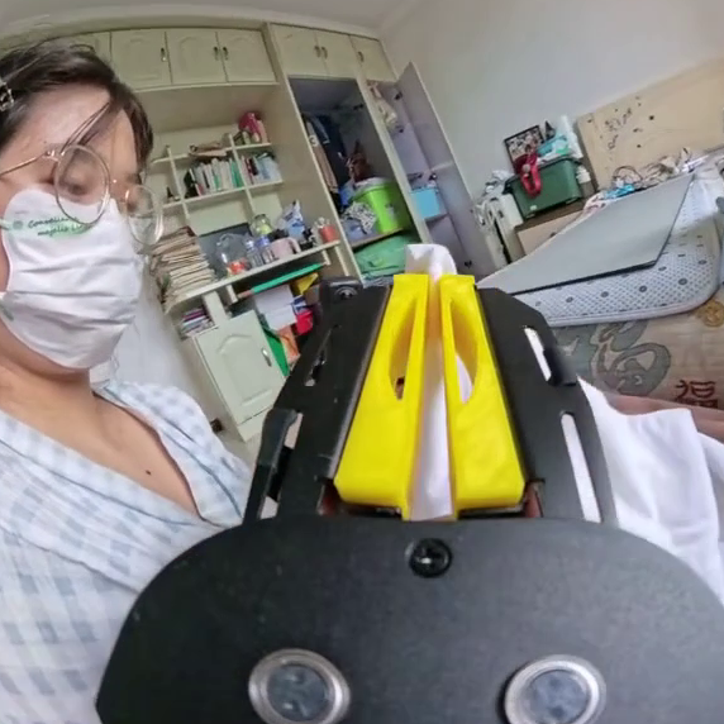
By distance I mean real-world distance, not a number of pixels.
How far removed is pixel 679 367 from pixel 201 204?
3.131 metres

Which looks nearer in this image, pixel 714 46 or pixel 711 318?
pixel 711 318

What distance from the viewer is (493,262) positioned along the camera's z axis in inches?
112.75

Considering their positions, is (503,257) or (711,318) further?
(503,257)

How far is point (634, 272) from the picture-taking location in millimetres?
422

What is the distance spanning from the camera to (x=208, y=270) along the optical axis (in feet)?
7.345

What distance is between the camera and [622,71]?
5.131 ft

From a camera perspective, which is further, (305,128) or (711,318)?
(305,128)

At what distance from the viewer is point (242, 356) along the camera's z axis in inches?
93.96

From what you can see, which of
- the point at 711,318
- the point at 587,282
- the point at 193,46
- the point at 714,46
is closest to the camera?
the point at 711,318

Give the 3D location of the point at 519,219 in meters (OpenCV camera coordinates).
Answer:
(1.267, -1.135, 2.542)

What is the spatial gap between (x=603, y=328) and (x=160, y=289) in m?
2.749

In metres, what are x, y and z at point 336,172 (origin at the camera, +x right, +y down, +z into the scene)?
(-0.274, -1.582, 2.781)

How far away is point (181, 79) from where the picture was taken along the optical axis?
1.998 m

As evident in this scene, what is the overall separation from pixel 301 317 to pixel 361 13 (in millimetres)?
3133

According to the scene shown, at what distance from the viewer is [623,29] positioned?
135.8 cm

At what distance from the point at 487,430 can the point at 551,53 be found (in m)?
3.349

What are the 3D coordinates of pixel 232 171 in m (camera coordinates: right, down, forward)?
(-1.171, -1.532, 2.691)

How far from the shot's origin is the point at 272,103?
258.1 centimetres

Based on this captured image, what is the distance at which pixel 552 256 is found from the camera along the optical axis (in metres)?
0.825

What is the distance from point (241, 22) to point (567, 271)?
340.9 centimetres

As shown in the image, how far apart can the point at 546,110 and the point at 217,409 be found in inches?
139.62

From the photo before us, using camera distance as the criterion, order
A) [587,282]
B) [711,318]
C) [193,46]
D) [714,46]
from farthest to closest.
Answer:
[193,46], [714,46], [587,282], [711,318]
